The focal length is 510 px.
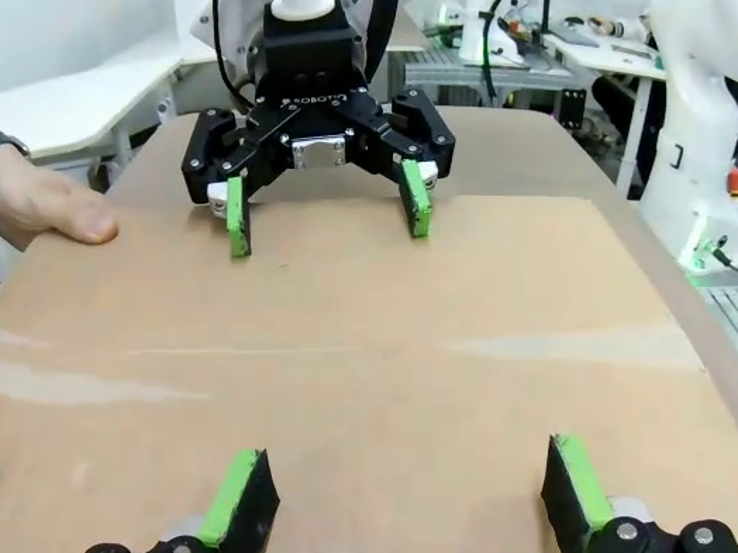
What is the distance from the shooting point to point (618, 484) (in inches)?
5.70

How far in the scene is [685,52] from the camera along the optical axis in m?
0.531

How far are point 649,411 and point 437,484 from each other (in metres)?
0.088

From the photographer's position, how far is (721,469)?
0.143 meters

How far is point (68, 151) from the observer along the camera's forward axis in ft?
2.275

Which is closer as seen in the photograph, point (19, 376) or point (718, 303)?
point (19, 376)

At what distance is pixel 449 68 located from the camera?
1.542 meters

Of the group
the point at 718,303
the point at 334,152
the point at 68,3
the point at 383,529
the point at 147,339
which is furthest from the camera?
the point at 68,3

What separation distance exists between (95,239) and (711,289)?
71.2 cm

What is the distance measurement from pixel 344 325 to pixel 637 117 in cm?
191.0

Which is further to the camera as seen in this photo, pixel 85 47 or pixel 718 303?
pixel 85 47

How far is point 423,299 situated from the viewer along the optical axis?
0.740ft

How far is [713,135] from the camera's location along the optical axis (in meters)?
0.539

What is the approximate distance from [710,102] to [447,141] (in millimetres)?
492

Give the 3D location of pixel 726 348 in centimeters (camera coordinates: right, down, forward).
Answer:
(28.5, 5.4, 33.5)

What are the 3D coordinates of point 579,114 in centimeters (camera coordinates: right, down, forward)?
(71.7, -55.9, 158.8)

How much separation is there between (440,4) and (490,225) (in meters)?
2.366

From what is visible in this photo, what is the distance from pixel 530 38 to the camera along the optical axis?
181.0 cm

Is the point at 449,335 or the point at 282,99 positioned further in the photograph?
the point at 282,99

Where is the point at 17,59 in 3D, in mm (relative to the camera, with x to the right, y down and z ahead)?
(-1147, -728, 1288)

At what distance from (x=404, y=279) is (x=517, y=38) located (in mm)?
1881

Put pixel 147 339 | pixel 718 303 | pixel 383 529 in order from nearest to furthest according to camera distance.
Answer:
pixel 383 529
pixel 147 339
pixel 718 303

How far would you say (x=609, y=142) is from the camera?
2641 mm
